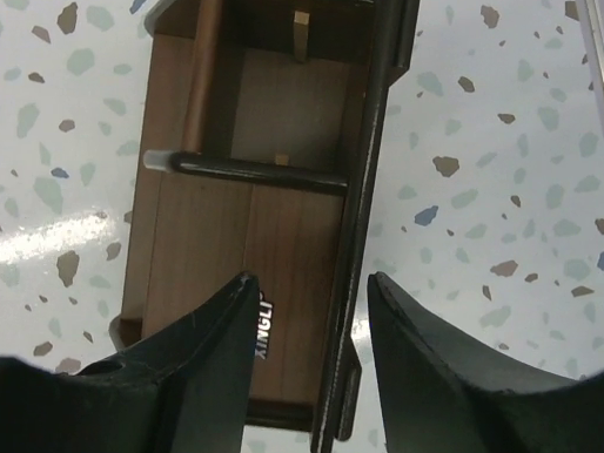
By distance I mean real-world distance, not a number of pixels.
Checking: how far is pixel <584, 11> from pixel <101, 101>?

34.7 cm

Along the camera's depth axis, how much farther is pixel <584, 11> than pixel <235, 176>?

14.2 cm

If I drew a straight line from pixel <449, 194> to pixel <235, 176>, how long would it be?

19.5 cm

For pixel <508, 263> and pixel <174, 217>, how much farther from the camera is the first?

10.7 cm

